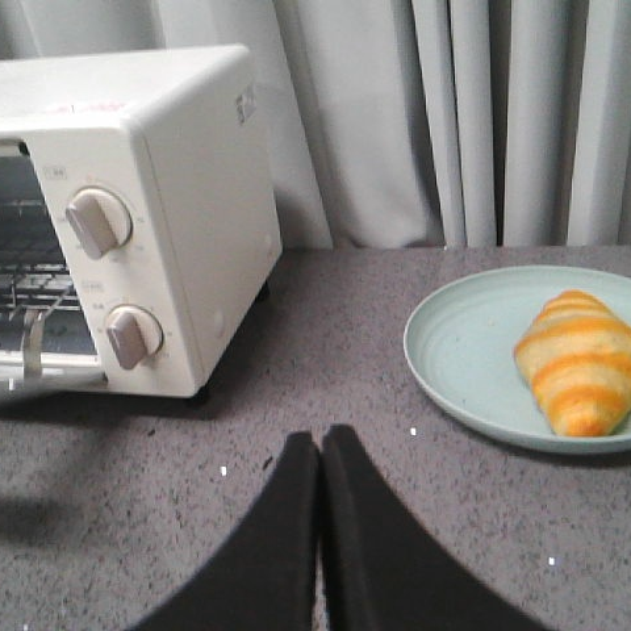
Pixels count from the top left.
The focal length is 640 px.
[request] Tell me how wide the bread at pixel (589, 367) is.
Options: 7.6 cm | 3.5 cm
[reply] 7.6 cm
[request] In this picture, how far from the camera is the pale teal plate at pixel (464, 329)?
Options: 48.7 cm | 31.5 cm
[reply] 48.7 cm
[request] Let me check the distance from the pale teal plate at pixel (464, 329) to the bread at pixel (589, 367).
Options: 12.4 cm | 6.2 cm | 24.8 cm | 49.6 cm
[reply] 12.4 cm
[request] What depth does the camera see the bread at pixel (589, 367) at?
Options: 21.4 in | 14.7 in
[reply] 14.7 in
